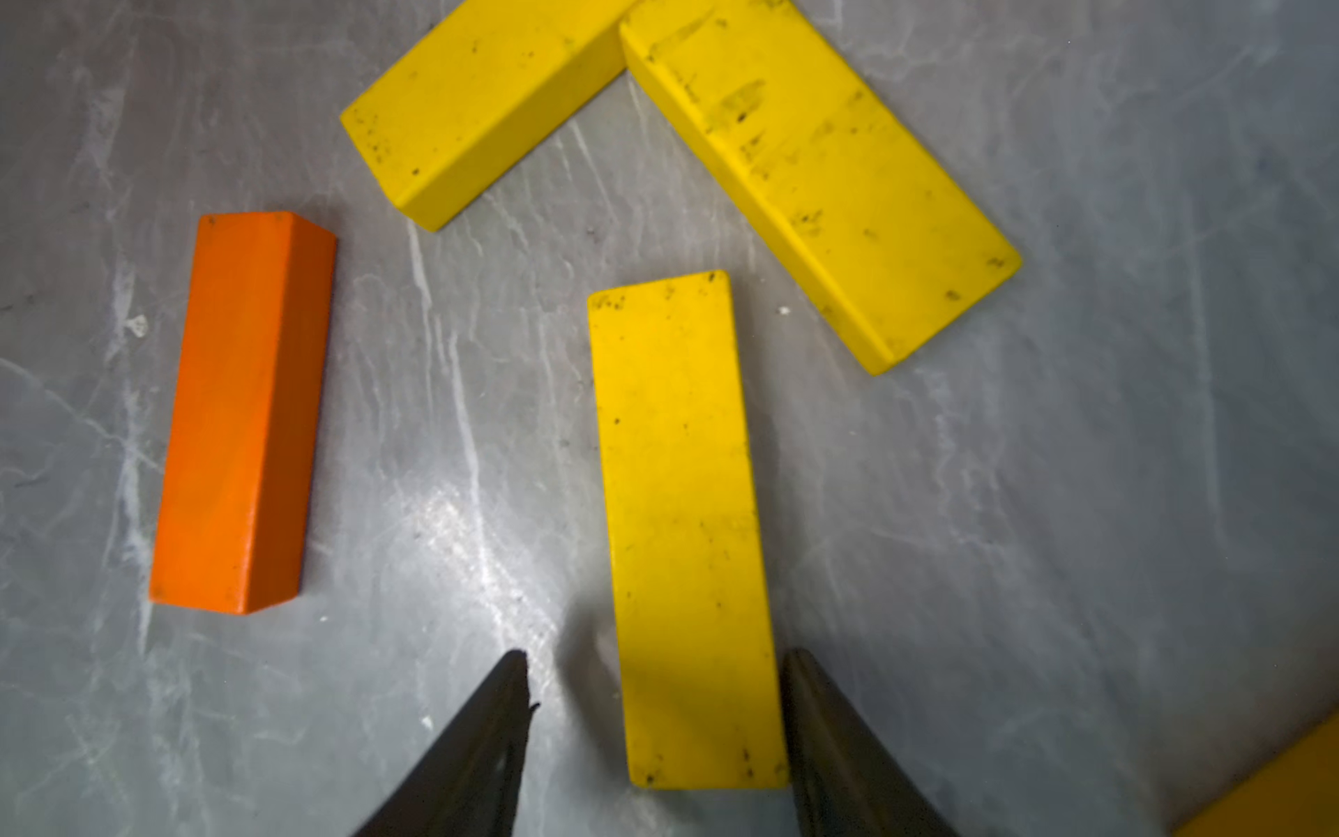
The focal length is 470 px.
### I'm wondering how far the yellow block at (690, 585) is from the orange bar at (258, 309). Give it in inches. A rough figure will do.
My estimate is 5 inches.

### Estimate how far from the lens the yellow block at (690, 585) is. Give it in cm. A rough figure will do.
9 centimetres, roughly.

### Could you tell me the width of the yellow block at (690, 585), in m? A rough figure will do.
About 0.03 metres across.

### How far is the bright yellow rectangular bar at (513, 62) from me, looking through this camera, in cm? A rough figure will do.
I'd say 11 centimetres.

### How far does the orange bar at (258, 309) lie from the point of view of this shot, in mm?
Maybe 114 millimetres.

